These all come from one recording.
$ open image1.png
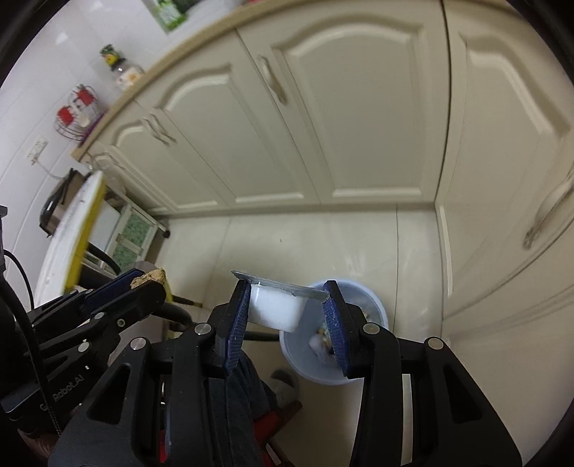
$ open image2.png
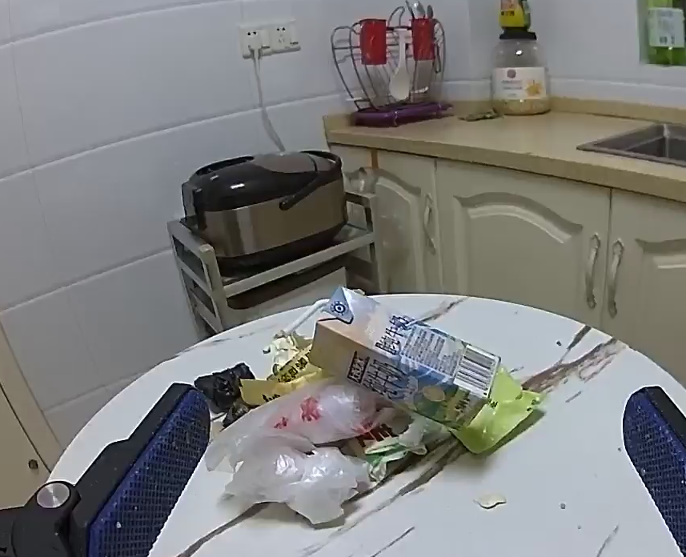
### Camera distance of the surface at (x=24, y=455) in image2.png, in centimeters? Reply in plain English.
The z-distance from the camera to the surface at (x=24, y=455) in image2.png is 113.3 cm.

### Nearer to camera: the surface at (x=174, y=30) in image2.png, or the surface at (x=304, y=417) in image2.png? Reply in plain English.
Of the surface at (x=174, y=30) in image2.png and the surface at (x=304, y=417) in image2.png, the lower depth value goes to the surface at (x=304, y=417) in image2.png.

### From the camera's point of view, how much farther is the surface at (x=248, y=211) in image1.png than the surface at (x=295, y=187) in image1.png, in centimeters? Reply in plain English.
The depth of the surface at (x=248, y=211) in image1.png exceeds that of the surface at (x=295, y=187) in image1.png by 24.5 cm.

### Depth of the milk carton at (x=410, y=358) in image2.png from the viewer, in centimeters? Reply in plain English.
The milk carton at (x=410, y=358) in image2.png has a depth from the camera of 30.0 cm.

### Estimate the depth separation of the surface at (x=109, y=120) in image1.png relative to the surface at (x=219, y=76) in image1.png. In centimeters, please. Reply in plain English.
Along the optical axis, the surface at (x=109, y=120) in image1.png is offset behind the surface at (x=219, y=76) in image1.png by 14.2 cm.

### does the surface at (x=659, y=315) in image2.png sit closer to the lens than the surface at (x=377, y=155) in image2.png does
Yes.

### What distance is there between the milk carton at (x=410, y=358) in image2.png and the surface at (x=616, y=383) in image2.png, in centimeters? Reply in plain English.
The milk carton at (x=410, y=358) in image2.png and the surface at (x=616, y=383) in image2.png are 22.2 cm apart.

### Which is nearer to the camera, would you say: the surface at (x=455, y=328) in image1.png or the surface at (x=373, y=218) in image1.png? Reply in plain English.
Comparing how far the surface at (x=455, y=328) in image1.png and the surface at (x=373, y=218) in image1.png are from the camera, the nearer is the surface at (x=455, y=328) in image1.png.

